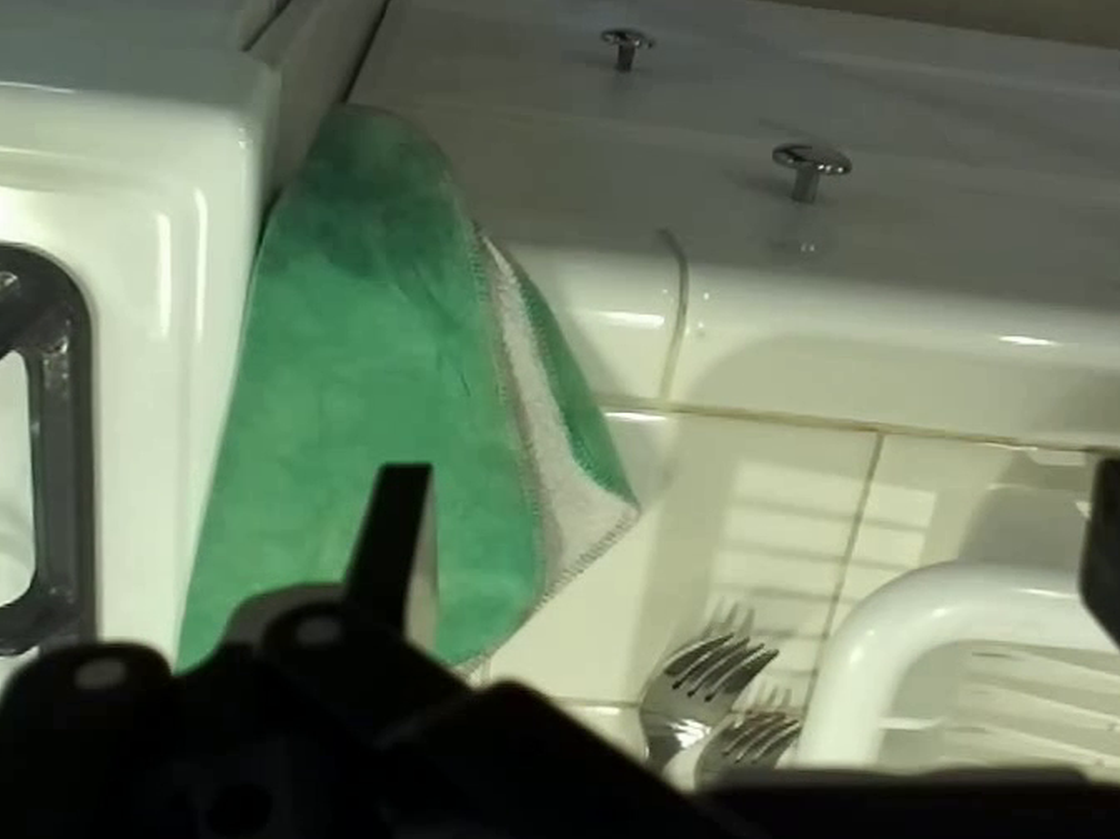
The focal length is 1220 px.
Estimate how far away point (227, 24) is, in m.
0.368
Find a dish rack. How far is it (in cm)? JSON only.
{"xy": [957, 653], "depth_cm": 28.0}
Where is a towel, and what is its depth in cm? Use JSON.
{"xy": [403, 362], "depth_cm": 34.3}
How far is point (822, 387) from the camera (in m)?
0.363
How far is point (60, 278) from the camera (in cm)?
34.3
